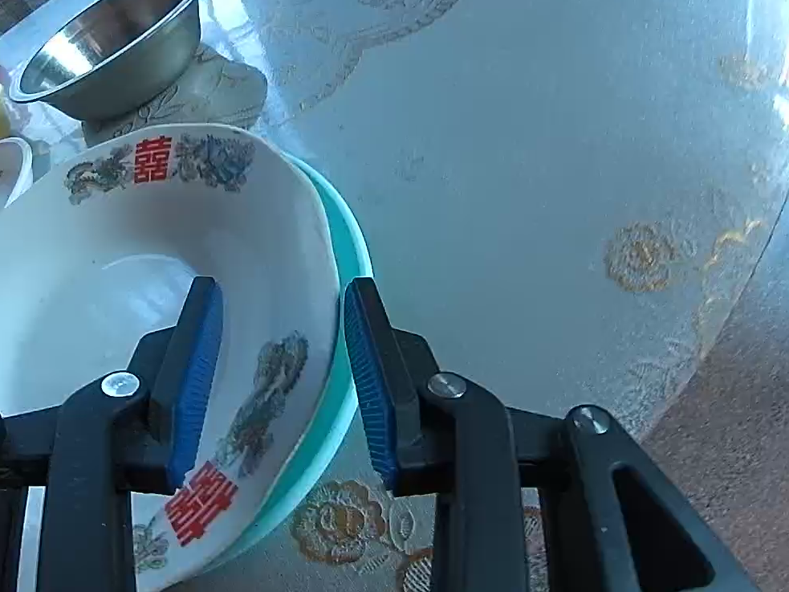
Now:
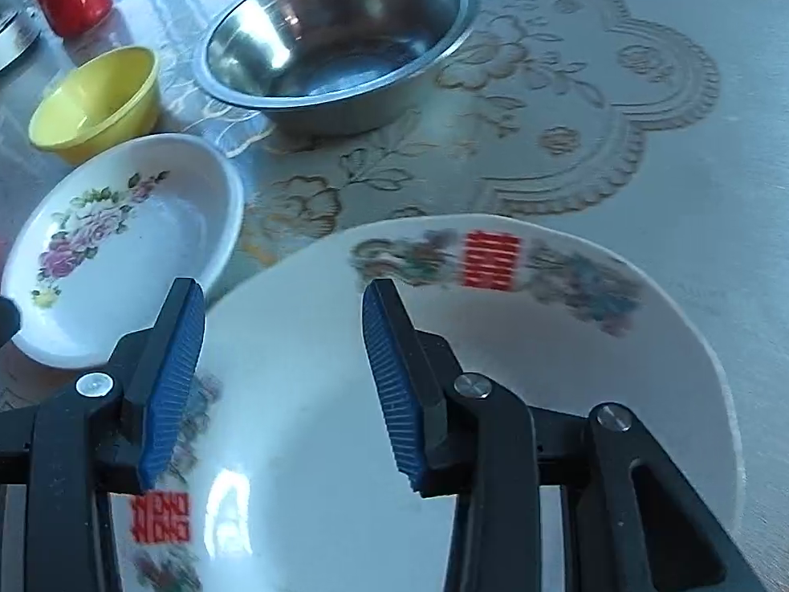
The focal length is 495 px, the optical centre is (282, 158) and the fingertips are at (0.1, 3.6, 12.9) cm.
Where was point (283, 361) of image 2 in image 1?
[23, 268]
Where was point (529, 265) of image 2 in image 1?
[176, 155]
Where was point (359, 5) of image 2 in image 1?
[143, 16]
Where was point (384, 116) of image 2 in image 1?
[143, 92]
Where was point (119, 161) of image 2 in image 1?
out of view
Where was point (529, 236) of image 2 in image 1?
[178, 133]
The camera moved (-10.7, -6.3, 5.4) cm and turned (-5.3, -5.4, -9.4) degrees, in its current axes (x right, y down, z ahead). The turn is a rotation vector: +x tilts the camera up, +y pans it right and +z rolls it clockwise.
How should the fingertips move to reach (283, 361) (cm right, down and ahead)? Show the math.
In image 1: (23, 268)
Lens distortion: too large to triangulate
Estimated depth ≈ 16.3 cm
Right of the camera ≈ 0.0 cm
Down from the camera ≈ 7.1 cm
From the fingertips = (right, down, depth) - fingertips = (0.0, 7.1, 16.3) - (0.1, 3.6, 12.9) = (-0.1, 3.5, 3.4) cm
Would closing now pinch that exact spot? no
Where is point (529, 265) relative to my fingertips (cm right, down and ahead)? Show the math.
In image 1: (176, 155)
Lens distortion: too large to triangulate
Estimated depth ≈ 15.2 cm
Right of the camera ≈ 8.5 cm
Down from the camera ≈ 3.7 cm
From the fingertips = (right, down, depth) - fingertips = (8.5, 3.7, 15.2) - (0.1, 3.6, 12.9) = (8.4, 0.1, 2.3) cm
Would closing now pinch that exact spot? no
